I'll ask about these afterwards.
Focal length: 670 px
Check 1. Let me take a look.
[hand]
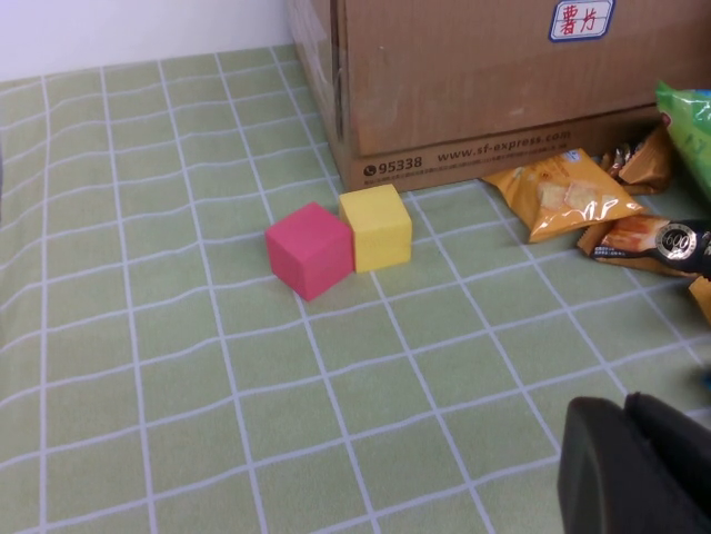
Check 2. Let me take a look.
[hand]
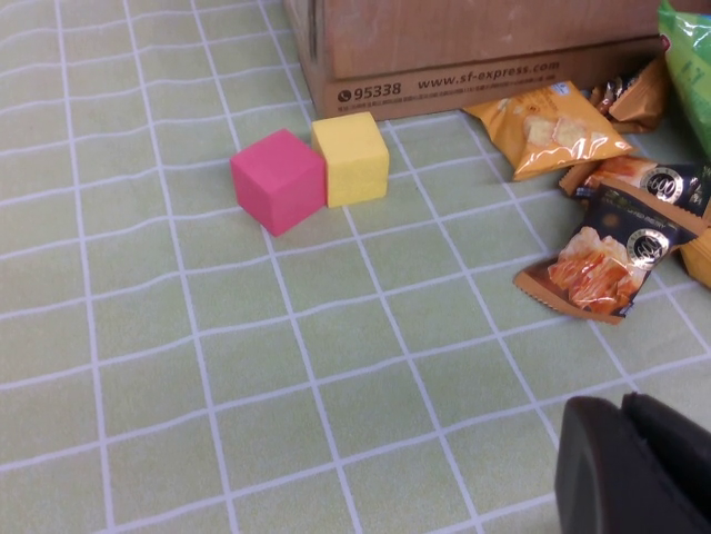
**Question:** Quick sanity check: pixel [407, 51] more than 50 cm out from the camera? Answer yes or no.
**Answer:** no

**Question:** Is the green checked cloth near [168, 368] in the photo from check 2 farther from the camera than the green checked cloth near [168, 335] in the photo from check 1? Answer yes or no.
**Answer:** no

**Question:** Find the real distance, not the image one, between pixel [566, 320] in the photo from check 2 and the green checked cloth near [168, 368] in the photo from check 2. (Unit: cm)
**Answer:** 20.5 cm

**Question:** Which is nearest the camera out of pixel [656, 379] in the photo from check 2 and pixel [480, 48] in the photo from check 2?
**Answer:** pixel [656, 379] in the photo from check 2

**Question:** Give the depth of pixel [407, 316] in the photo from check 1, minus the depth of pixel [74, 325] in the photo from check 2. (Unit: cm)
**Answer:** 5.5 cm

